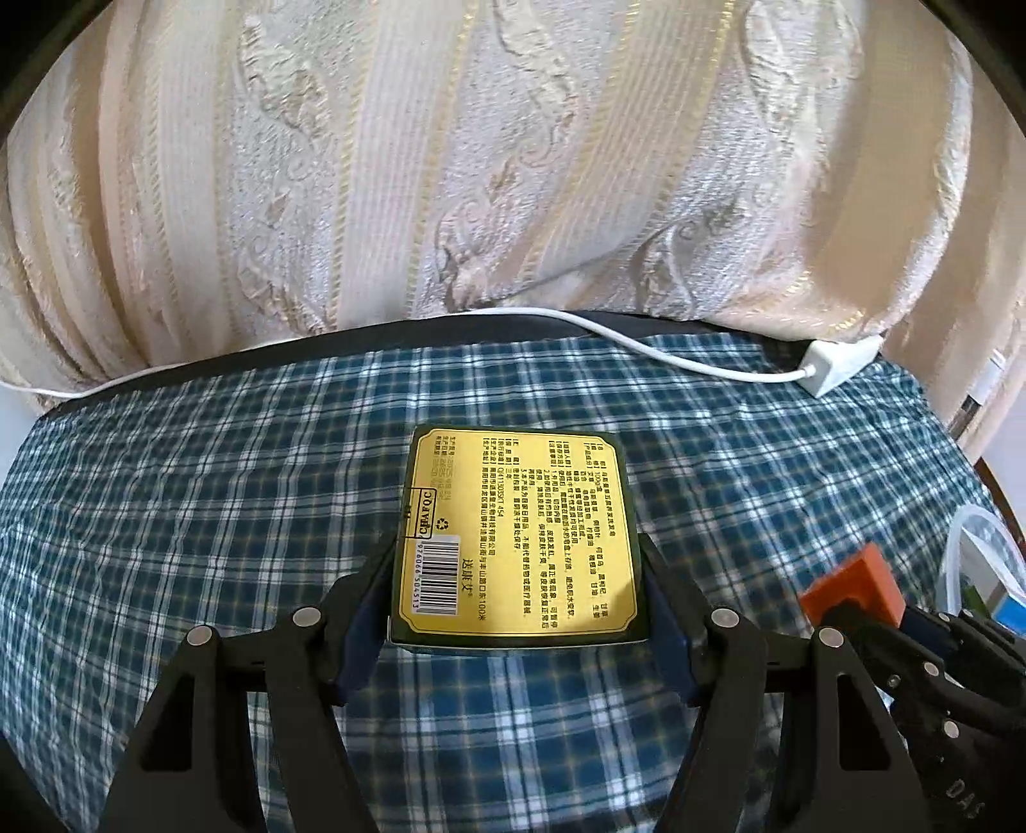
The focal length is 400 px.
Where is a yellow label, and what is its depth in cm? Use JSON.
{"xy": [518, 542], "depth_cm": 9.8}
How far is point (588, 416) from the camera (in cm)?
24.9
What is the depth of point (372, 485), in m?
0.206
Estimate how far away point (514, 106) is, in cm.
19.4
